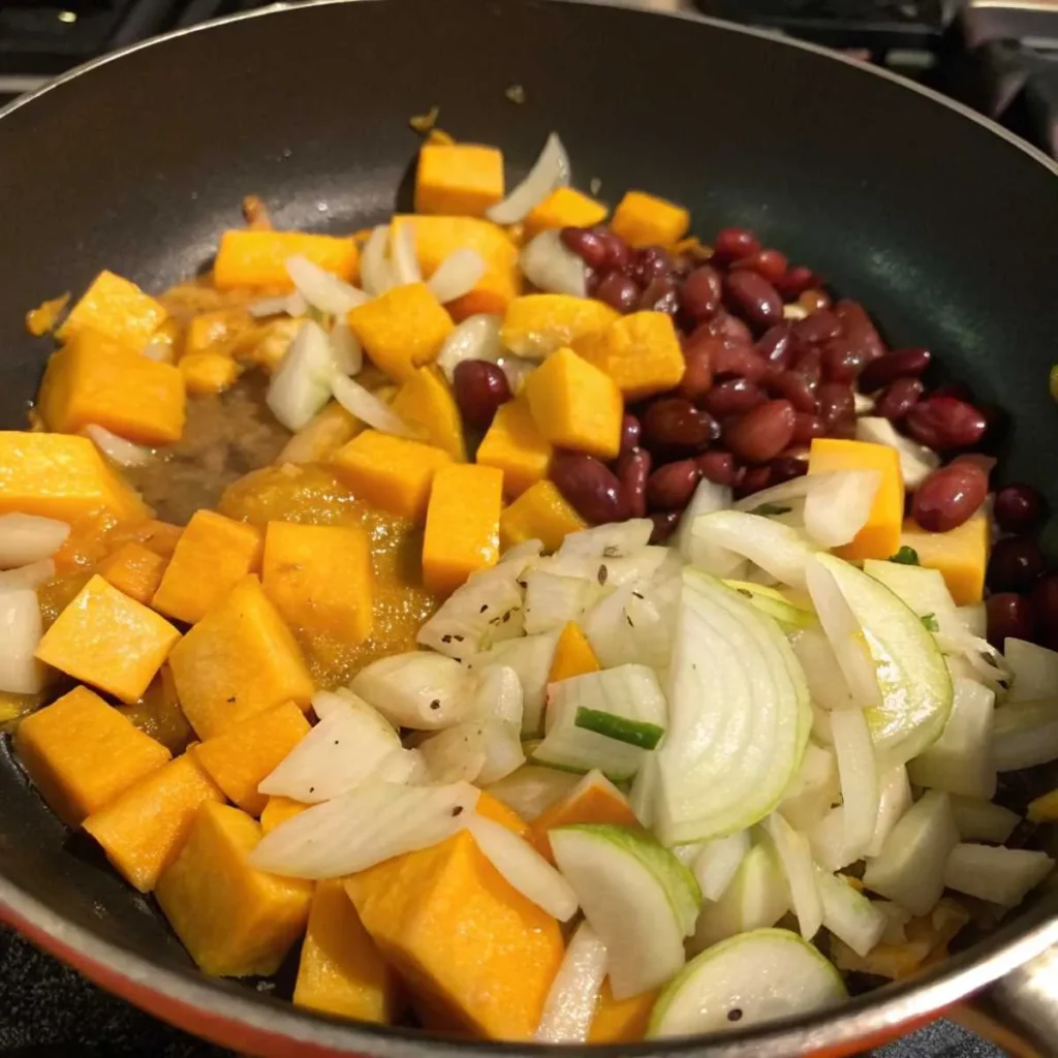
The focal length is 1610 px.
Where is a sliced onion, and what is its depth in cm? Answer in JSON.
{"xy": [534, 184], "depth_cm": 38.7}
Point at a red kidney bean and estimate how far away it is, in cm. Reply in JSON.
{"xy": [950, 496], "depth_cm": 31.4}
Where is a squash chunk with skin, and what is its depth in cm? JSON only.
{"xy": [460, 938], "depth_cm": 24.2}
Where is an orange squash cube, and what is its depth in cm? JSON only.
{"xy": [230, 898], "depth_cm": 25.7}
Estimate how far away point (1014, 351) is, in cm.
34.5
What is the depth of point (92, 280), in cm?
35.8
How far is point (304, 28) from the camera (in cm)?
37.3
